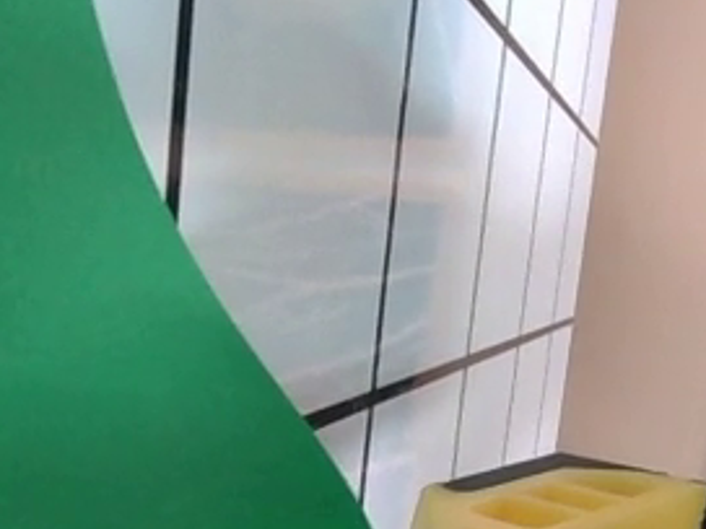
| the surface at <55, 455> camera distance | 10 cm. |
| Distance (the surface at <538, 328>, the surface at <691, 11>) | 27 cm. |
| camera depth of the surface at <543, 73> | 40 cm. |
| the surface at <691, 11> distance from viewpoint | 64 cm. |
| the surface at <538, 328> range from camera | 47 cm. |
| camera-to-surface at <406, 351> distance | 26 cm. |
